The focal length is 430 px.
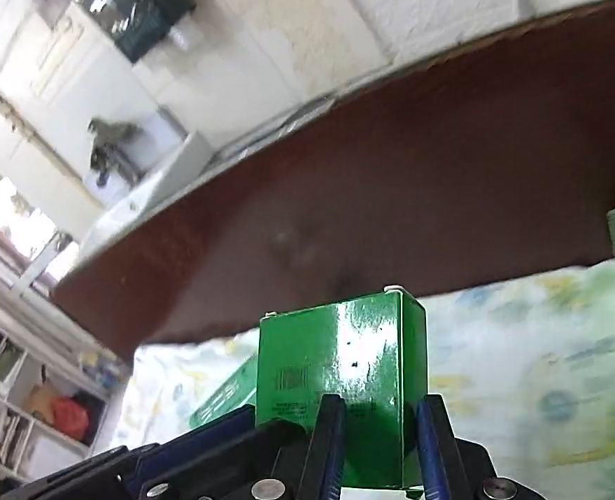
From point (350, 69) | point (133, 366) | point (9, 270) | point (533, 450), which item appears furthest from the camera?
point (9, 270)

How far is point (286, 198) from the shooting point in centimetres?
25.9

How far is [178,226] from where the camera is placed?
1.016ft

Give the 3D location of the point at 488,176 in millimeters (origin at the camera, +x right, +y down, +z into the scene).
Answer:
(91, -39, 204)

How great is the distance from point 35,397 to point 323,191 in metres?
2.385

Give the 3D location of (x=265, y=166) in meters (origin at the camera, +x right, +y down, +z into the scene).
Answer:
(-0.025, -0.049, 0.246)

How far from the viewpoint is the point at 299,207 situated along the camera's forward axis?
261 millimetres

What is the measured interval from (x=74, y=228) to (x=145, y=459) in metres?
1.357

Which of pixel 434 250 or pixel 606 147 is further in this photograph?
pixel 434 250

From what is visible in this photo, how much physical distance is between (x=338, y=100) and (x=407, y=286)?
0.447ft

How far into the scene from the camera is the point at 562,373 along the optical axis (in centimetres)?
20.6

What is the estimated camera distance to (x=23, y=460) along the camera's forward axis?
67.58 inches

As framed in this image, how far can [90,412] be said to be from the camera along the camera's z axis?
2108mm

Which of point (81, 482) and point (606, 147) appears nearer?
point (81, 482)

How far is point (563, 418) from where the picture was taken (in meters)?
0.189

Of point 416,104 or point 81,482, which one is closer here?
point 81,482

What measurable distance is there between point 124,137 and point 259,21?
1.379 feet

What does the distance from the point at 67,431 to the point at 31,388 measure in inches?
12.19

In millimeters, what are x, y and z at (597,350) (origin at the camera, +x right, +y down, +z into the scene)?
(163, 54, 199)

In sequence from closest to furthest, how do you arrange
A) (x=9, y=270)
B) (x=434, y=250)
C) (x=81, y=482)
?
(x=81, y=482) → (x=434, y=250) → (x=9, y=270)

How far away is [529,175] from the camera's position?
0.639ft

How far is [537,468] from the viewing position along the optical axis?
180mm

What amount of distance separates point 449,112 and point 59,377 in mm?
2499
